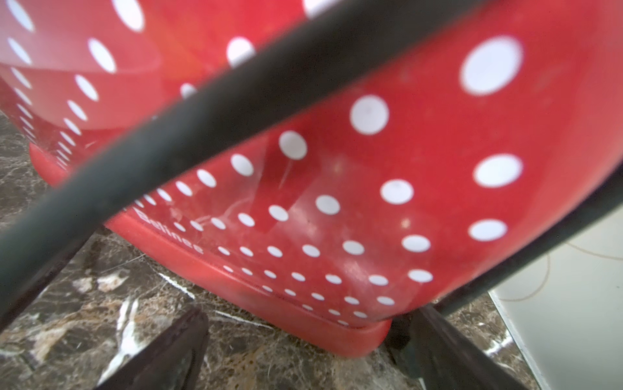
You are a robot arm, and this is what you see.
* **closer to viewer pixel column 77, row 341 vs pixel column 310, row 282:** Pixel column 310, row 282.
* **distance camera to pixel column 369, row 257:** 7 centimeters.
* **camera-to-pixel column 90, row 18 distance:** 5 centimeters.
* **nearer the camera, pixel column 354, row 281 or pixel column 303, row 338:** Pixel column 354, row 281.
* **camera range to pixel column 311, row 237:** 7 centimeters.
